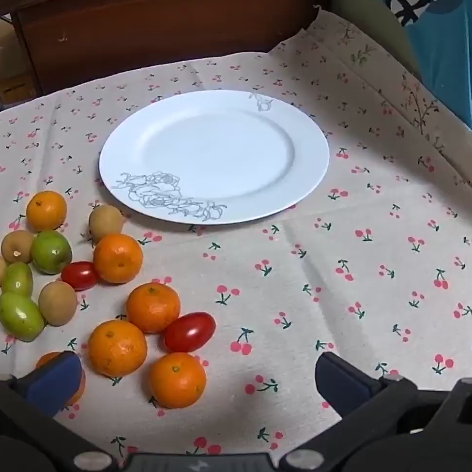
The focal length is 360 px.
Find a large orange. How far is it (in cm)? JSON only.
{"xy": [177, 376], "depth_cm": 17.7}
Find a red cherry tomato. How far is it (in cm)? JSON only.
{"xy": [188, 332], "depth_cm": 19.9}
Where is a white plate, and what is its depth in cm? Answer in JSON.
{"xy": [212, 158], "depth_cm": 31.1}
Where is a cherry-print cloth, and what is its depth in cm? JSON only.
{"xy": [421, 262], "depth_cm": 22.8}
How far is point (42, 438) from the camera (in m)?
0.06
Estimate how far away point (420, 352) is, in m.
0.19
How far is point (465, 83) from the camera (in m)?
0.20
